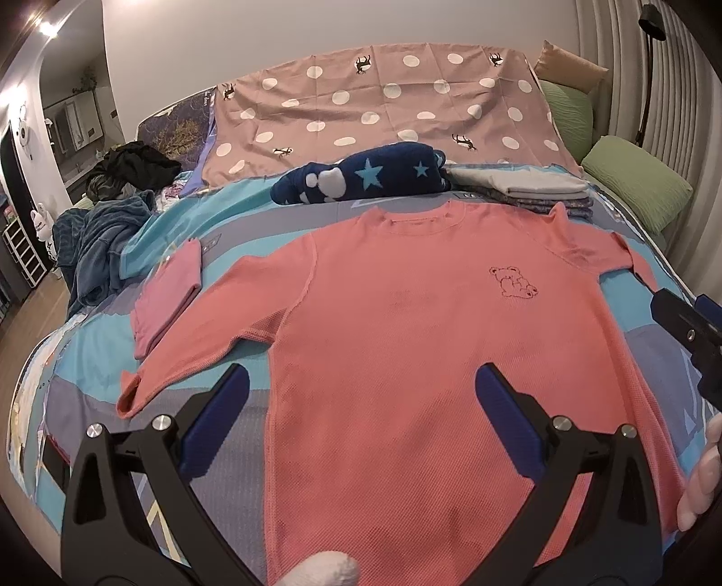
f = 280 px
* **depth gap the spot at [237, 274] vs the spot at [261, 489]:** 17.9 cm
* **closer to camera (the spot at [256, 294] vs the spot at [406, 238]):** the spot at [256, 294]
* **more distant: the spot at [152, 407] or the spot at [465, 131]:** the spot at [465, 131]
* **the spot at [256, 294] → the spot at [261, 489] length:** 20.5 cm
